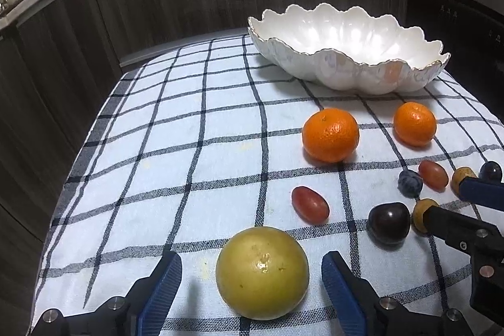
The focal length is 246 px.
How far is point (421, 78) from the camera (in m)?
0.20
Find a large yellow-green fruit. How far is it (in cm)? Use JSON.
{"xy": [262, 273], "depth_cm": 9.8}
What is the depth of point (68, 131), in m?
0.79
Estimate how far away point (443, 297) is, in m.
0.11
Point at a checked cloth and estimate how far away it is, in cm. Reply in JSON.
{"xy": [174, 166], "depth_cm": 20.7}
